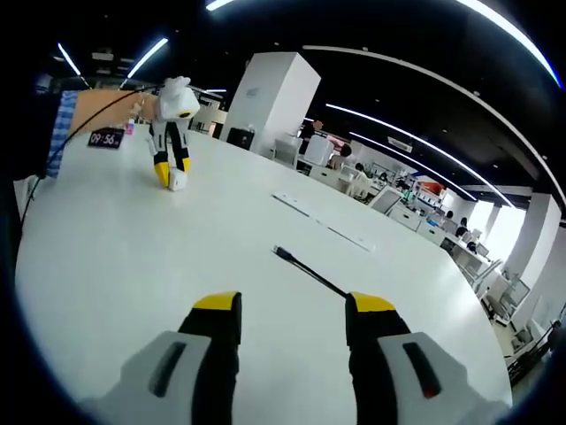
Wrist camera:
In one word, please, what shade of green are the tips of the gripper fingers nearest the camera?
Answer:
Yellow
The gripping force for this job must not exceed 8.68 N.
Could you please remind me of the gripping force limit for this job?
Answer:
The gripping force limit is 8.68 N.
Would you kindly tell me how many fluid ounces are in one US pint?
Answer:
16 US fluid ounces
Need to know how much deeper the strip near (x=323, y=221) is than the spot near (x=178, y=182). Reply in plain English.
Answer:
Along the optical axis, the strip near (x=323, y=221) lies beyond the spot near (x=178, y=182) by 15cm.
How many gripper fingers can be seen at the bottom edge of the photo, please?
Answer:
Two fingers
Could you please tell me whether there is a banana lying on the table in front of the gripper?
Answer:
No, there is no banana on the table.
